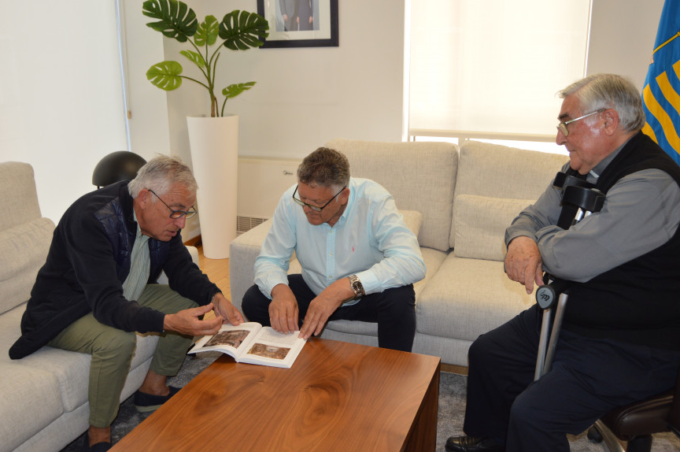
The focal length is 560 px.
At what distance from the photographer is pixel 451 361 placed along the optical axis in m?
2.37

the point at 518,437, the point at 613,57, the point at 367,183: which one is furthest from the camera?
the point at 613,57

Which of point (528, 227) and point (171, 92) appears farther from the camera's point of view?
point (171, 92)

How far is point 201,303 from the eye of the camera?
219 centimetres

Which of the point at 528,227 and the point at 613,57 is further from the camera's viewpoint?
the point at 613,57

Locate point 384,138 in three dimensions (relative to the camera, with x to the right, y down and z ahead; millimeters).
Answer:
(323, -632, 4073)

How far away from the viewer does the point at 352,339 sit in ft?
7.90

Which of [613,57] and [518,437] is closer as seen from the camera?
[518,437]

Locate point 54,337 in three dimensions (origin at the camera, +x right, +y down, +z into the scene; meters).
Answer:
(-0.97, 0.38, 1.91)

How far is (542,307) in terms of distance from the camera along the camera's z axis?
150cm

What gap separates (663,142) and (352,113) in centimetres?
202

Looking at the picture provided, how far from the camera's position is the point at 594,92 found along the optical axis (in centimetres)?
158

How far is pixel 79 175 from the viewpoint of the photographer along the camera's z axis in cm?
374

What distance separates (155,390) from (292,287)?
68 cm

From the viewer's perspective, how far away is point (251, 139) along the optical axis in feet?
14.5

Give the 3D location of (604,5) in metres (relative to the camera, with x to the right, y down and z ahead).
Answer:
(1.59, -1.33, 3.36)

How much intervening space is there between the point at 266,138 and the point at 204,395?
3.04 metres

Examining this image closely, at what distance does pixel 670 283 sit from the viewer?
151 centimetres

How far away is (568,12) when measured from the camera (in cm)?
348

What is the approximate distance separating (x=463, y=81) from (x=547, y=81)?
537mm

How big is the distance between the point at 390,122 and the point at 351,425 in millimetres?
2891

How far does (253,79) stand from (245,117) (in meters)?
0.30

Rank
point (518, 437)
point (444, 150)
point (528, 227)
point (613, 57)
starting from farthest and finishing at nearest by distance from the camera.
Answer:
point (613, 57)
point (444, 150)
point (528, 227)
point (518, 437)
